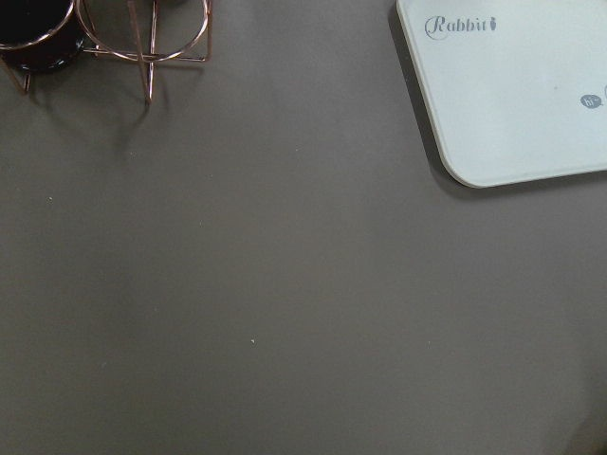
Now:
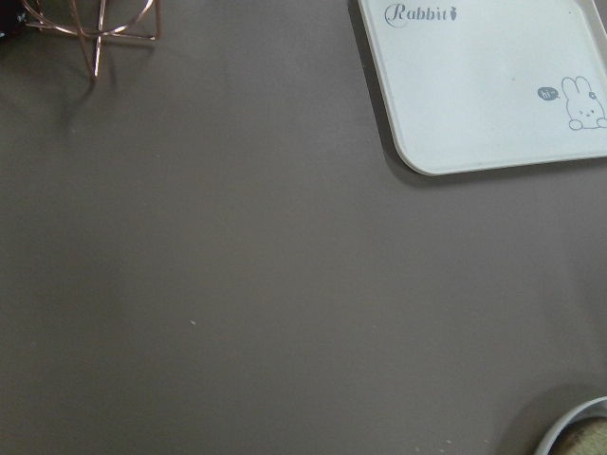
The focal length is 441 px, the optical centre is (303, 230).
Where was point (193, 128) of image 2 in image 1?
[243, 147]
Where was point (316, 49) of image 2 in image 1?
[359, 65]
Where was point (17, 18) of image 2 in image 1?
[76, 45]
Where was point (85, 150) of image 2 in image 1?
[142, 171]
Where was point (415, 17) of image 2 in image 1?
[455, 29]
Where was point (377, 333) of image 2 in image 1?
[428, 347]
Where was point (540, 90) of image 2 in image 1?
[583, 98]
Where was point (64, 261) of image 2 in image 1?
[124, 280]
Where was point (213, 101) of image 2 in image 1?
[262, 120]
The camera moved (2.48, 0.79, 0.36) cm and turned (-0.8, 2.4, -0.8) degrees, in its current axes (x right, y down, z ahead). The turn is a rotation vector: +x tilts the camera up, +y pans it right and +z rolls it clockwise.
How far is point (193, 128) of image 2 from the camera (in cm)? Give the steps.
Same point in image 1: (243, 147)
Lens distortion: small
Without the rotation = (243, 147) rotated by (0.8, -2.4, 0.8) degrees = (225, 139)
Shift in x = 225 − 193 = 32 px
Pixels from centre = 225 − 303 = -78 px
Depth = (focal length × move right − pixels from centre × move ahead) ÷ shift = (441 × 2.48 − (-78) × 0.36) ÷ 32 = (1093.68 − (-28.08)) ÷ 32 = 1121.76 ÷ 32 = 35.1 cm
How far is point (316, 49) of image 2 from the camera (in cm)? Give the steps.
Same point in image 1: (359, 65)
Lens distortion: small
Without the rotation = (359, 65) rotated by (0.8, -2.4, 0.8) degrees = (343, 59)
Shift in x = 343 − 316 = 27 px
Pixels from centre = 343 − 303 = 40 px
Depth = (focal length × move right − pixels from centre × move ahead) ÷ shift = (441 × 2.48 − 40 × 0.36) ÷ 27 = (1093.68 − 14.4) ÷ 27 = 1079.28 ÷ 27 = 40.0 cm
